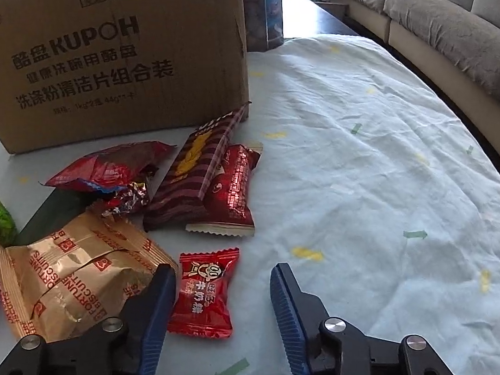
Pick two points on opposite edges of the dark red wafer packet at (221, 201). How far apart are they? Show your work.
Physical size ≈ 4.4 cm
Endpoints: (219, 234), (224, 154)
Size in the image = √((224 - 219)² + (234 - 154)²) = 80 px
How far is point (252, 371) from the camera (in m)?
0.099
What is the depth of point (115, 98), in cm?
18.5
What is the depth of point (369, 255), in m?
0.126
